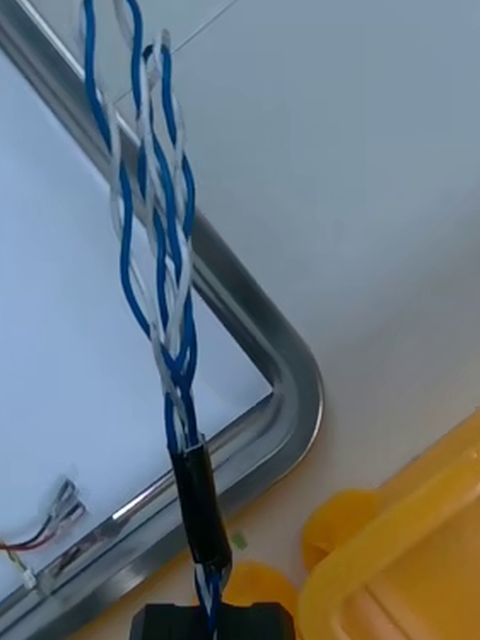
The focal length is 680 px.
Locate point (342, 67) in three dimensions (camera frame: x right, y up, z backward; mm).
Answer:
(45, 112, -296)

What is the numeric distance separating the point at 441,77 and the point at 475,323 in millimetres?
110

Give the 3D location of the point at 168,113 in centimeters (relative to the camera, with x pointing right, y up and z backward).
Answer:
(-3.2, 9.1, -29.4)

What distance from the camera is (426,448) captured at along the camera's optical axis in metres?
0.31

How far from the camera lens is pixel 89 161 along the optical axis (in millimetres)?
298

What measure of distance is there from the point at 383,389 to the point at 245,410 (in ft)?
0.21

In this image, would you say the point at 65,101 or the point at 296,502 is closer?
the point at 65,101

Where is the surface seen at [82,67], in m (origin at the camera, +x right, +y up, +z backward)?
(-0.070, 0.112, -0.293)

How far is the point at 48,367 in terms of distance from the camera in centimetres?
30.7

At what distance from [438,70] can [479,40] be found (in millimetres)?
22

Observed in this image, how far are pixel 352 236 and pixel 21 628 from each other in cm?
23.0

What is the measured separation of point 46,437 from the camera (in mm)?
309

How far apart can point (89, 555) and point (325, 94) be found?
0.766 ft

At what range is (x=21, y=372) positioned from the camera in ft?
1.01

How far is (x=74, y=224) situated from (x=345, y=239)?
0.12 metres

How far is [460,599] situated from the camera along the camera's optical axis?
0.32 meters

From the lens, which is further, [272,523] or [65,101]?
[272,523]

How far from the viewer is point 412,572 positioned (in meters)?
0.32

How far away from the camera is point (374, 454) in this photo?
31.3cm

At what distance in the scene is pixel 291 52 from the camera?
295 millimetres
